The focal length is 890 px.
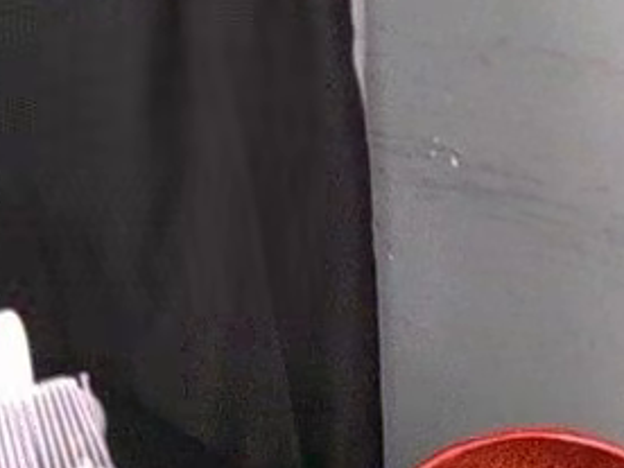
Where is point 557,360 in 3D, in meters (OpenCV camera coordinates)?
(0.224, 0.116, 0.790)

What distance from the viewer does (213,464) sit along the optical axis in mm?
695

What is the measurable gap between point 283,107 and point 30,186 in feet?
0.773

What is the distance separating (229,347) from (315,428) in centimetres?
12.9

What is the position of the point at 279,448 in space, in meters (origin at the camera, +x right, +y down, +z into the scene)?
(-0.034, 0.237, 0.991)

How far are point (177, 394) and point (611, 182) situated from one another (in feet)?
1.641

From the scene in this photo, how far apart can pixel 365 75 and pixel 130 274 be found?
299mm

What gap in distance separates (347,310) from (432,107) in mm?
230

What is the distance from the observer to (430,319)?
90.6cm

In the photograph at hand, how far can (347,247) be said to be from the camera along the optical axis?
35.45 inches

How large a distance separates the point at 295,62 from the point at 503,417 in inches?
15.67

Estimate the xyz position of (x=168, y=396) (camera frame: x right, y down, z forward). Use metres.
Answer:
(-0.145, 0.169, 0.949)

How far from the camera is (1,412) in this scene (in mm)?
259

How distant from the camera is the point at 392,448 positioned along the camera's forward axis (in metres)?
1.004

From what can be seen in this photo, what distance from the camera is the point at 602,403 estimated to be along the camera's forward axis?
762 millimetres

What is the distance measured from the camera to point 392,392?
0.980 meters

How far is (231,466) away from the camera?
68.8cm

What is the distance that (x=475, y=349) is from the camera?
86.7 centimetres
